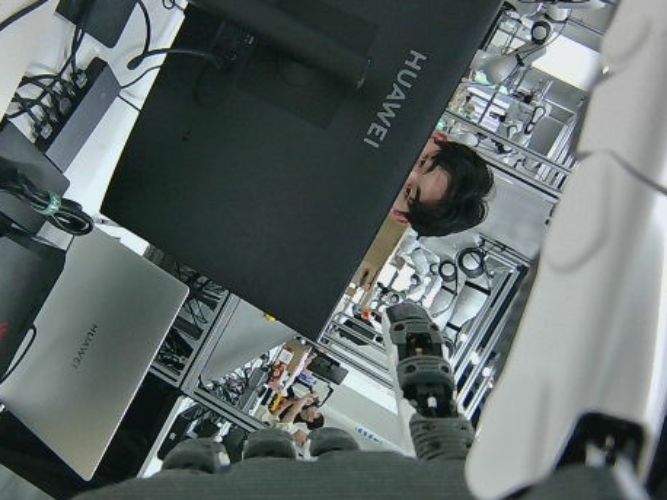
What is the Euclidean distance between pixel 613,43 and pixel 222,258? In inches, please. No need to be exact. 27 in
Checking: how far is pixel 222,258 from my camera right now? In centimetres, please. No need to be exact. 76 cm
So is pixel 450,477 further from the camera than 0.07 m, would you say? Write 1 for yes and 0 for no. 1
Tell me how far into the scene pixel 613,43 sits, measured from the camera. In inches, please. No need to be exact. 4 in
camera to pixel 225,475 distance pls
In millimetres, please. 100 mm
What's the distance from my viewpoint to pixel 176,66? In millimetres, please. 786 mm
